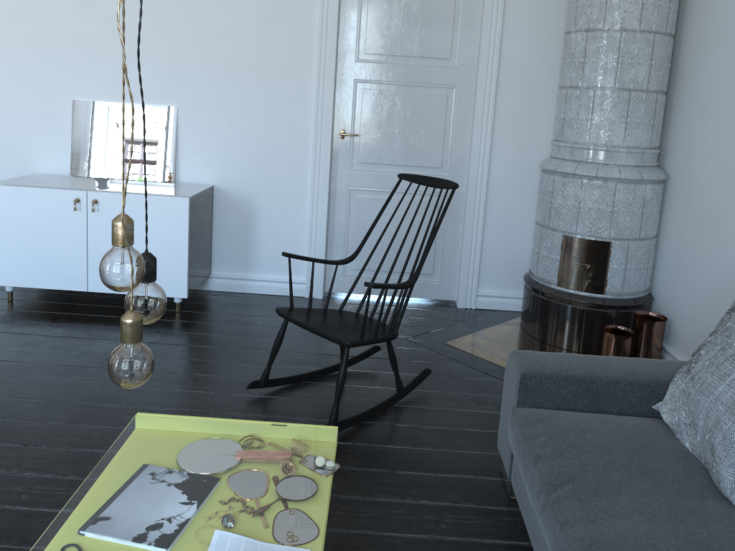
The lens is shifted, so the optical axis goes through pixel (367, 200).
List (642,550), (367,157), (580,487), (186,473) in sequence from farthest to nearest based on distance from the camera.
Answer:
(186,473) → (367,157) → (580,487) → (642,550)

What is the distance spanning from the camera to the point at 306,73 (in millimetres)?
4118

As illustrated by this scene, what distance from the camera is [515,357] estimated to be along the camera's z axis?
89.6 inches

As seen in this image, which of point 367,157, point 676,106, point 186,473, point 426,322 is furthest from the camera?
point 186,473

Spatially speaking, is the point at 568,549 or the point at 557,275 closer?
the point at 568,549

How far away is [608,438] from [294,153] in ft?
9.11

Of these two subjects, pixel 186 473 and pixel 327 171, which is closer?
pixel 327 171

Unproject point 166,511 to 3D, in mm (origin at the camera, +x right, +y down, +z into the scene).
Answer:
(-2791, 4339, 8793)

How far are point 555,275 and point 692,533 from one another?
2238 mm

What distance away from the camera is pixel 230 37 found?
409 centimetres

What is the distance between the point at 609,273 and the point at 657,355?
19.6 inches

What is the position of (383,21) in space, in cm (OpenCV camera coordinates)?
(10, -116, 411)

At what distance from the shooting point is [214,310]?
13.0ft

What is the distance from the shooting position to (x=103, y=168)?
4195mm

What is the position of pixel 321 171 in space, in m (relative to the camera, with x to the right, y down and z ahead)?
(-0.30, -0.19, 4.18)

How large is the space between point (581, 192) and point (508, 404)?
5.44ft

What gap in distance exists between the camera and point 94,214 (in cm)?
372

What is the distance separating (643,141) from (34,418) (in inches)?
129

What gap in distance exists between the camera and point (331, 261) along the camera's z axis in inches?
120

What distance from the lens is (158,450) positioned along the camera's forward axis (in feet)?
28.4

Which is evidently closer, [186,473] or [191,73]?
[191,73]

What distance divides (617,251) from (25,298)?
3.59 meters

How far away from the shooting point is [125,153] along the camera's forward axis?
4186 mm
